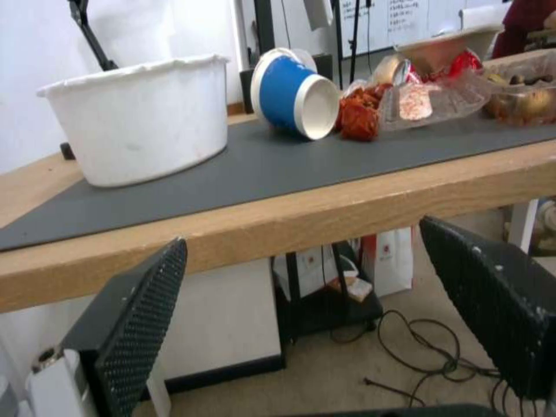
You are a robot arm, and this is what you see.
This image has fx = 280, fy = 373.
distance camera the spot at (x=379, y=43)
Measure in centimetres. Digits only.
246.5

Which has the larger distance to the camera, the spot at (x=519, y=382) or the spot at (x=452, y=123)?
spot at (x=452, y=123)

Estimate depth: the spot at (x=381, y=146). Measure in centimetres. Digits only.
27.8

I'm trying to figure out if the spot at (x=44, y=28) or the spot at (x=420, y=264) is closer to the camera. Which?
spot at (x=44, y=28)

Where along the depth axis is the spot at (x=47, y=165), counting from the camera, in centimetres? Digits only.
56.3

Between the spot at (x=452, y=123) and the spot at (x=47, y=165), what's the distance, in centimetres? Digits only.
70.3

What is the Euclidean distance between the spot at (x=381, y=146) and the spot at (x=379, y=43), in centimetres? Digits only.
256.2

